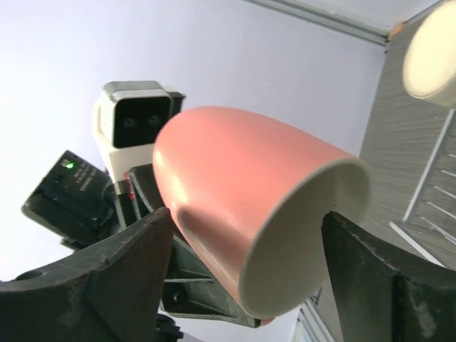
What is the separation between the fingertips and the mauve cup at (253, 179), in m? The mauve cup at (253, 179) lies roughly 0.04 m from the fingertips.
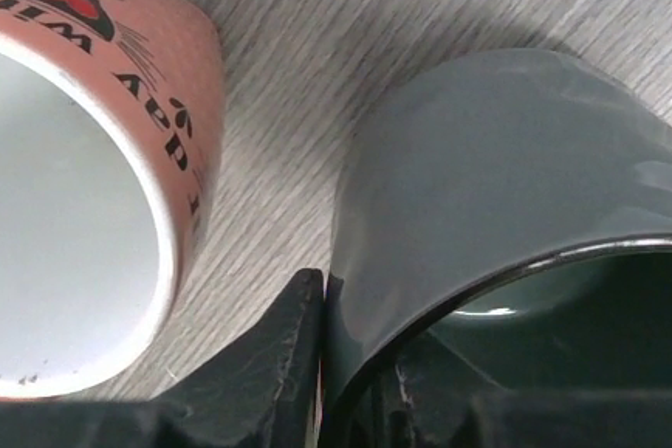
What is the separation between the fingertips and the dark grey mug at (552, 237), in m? The dark grey mug at (552, 237) lies roughly 0.07 m from the fingertips.
